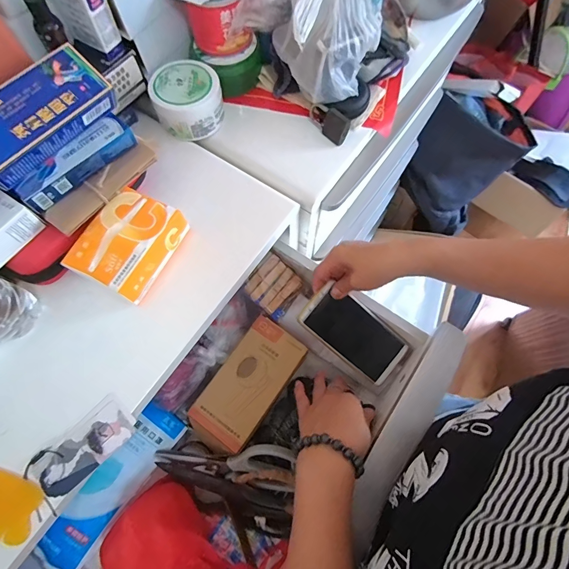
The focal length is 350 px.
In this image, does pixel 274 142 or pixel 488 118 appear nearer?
pixel 274 142

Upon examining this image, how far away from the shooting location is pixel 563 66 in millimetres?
1165

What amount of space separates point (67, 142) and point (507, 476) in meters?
0.507

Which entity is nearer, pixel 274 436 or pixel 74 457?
pixel 74 457

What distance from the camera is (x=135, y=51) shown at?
1.484 ft

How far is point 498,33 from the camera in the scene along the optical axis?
126.7 centimetres

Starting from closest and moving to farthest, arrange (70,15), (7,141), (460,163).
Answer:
(7,141), (70,15), (460,163)

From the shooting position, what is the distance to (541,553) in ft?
0.623

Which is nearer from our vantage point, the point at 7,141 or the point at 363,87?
the point at 7,141

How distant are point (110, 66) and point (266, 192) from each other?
0.253m

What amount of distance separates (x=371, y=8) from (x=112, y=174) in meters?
0.355

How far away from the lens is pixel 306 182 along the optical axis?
50.1cm

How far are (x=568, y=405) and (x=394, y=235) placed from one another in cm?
99.4

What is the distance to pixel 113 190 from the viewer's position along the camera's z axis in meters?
0.404

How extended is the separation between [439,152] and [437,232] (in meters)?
0.286

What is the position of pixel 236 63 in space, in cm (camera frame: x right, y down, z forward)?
(-6.8, -31.6, 49.8)

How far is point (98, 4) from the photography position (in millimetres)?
392

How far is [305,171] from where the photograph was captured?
50.2cm

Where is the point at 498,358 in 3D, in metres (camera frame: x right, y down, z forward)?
(0.821, 0.284, 1.335)

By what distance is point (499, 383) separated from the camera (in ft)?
4.120

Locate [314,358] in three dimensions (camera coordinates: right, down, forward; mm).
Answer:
(47, 117, 550)

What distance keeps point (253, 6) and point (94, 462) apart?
0.562 m

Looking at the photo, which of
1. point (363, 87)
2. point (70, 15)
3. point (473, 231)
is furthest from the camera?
point (473, 231)
